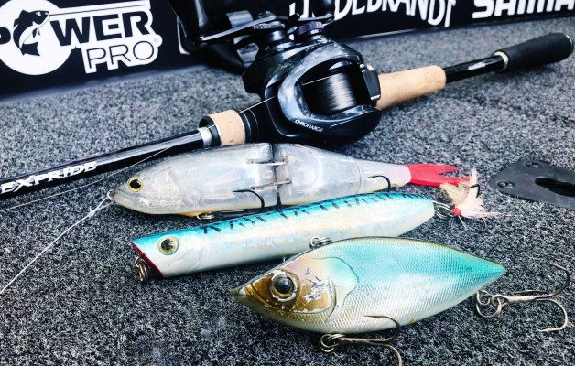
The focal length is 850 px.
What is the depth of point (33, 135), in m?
0.553
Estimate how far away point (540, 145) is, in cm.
53.7
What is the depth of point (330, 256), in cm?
37.5
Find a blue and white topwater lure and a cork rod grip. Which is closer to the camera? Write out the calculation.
Blue and white topwater lure: at (280, 231), depth ≈ 42.0 cm
Cork rod grip: at (409, 84), depth ≈ 57.1 cm
Comparison: 42.0 < 57.1
Closer: blue and white topwater lure
